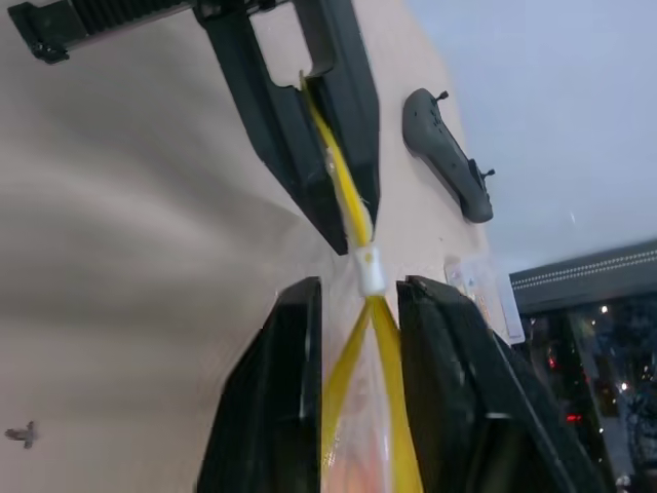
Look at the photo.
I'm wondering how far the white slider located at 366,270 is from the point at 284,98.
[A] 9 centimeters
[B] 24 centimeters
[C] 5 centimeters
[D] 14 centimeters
C
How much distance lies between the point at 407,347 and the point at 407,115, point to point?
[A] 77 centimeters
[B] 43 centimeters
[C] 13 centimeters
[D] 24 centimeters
B
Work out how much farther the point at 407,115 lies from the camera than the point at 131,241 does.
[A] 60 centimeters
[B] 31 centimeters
B
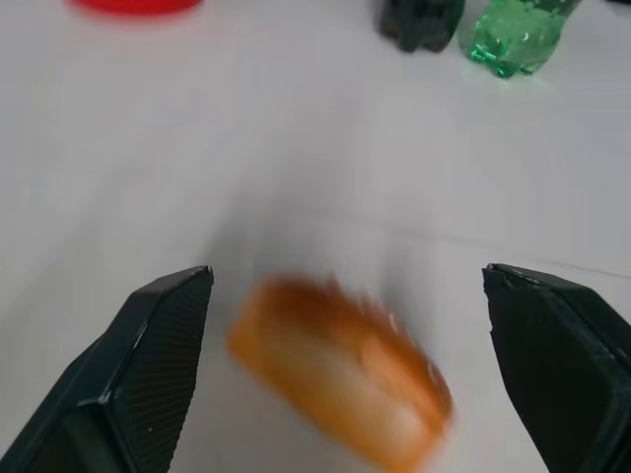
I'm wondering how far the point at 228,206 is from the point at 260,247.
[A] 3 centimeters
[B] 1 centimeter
A
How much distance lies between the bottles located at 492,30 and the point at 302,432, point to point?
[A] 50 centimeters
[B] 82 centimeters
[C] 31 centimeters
C
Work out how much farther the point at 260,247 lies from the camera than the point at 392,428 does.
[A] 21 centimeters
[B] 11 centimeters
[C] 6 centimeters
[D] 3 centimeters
C
